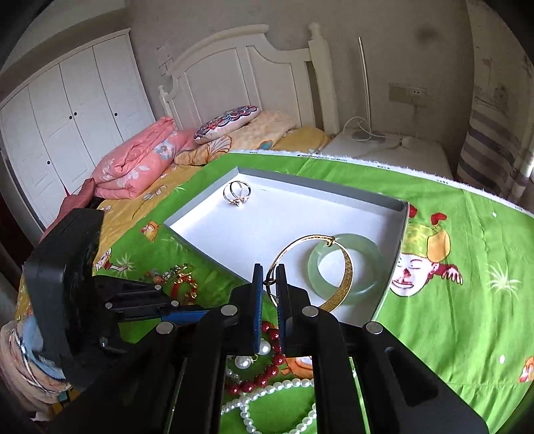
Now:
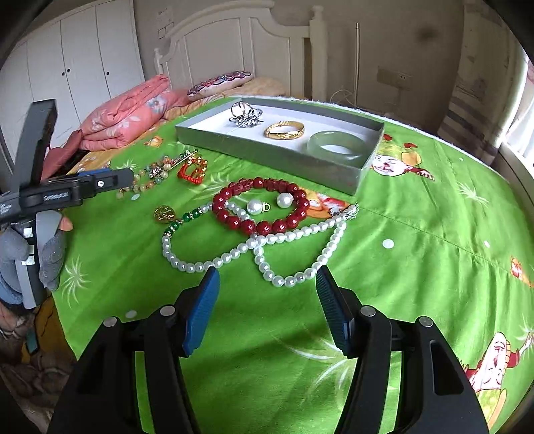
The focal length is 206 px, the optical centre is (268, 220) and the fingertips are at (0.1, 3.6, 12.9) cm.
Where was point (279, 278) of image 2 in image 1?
[259, 433]
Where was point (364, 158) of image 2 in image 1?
[381, 288]
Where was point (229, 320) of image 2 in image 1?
out of view
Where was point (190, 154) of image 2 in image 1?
[179, 269]
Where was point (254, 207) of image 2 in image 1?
[241, 362]
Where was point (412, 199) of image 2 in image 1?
[428, 330]
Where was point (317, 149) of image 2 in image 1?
[319, 279]
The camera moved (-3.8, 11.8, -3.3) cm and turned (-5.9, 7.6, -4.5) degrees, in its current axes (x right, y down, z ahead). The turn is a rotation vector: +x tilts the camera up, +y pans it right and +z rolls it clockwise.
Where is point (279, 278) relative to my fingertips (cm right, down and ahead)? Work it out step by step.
Same point in image 1: (259, 433)
Lens distortion: too large to triangulate
Depth: about 13.6 cm
Right of the camera = (x - centre x) * depth / focal length = (279 - 268) * 13.6 / 206 = 0.7 cm
Down from the camera = (y - centre y) * depth / focal length = (278 - 220) * 13.6 / 206 = 3.8 cm
From the fingertips = (right, down, depth) - fingertips = (0.7, 3.8, 13.6) - (0.1, 3.6, 12.9) = (0.6, 0.2, 0.7) cm
Would closing now pinch that exact spot? maybe
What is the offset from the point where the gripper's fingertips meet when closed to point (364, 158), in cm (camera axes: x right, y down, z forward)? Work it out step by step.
Same point in image 1: (381, 288)
Lens distortion: too large to triangulate
Depth: about 20.1 cm
Right of the camera: about 10.5 cm
Down from the camera: about -6.9 cm
From the fingertips = (right, down, depth) - fingertips = (10.5, -6.9, 20.1) - (0.1, 3.6, 12.9) = (10.4, -10.5, 7.2) cm
Would closing now pinch that exact spot? no
